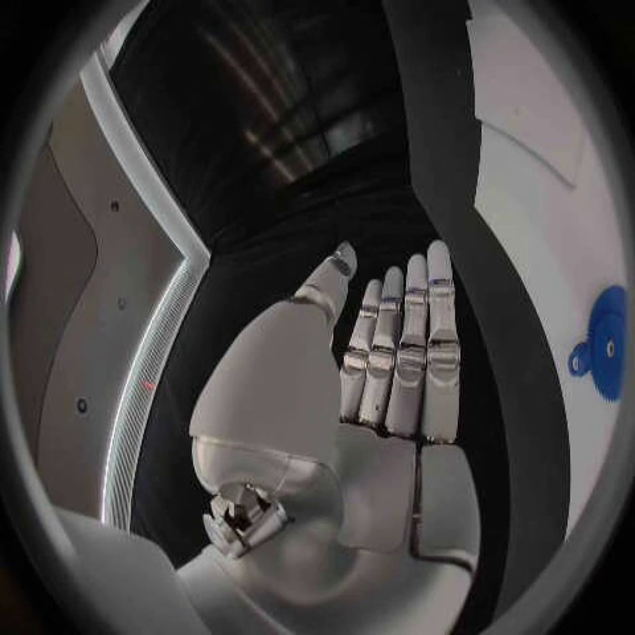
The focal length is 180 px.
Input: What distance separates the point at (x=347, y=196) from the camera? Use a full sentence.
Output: The estimated depth of the point at (x=347, y=196) from the camera is 103.0 centimetres.
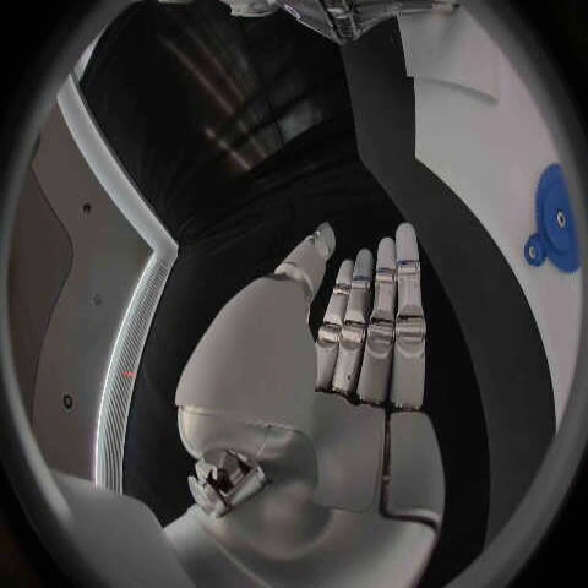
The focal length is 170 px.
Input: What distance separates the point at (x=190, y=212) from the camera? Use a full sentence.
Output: The estimated depth of the point at (x=190, y=212) from the camera is 118.6 centimetres.
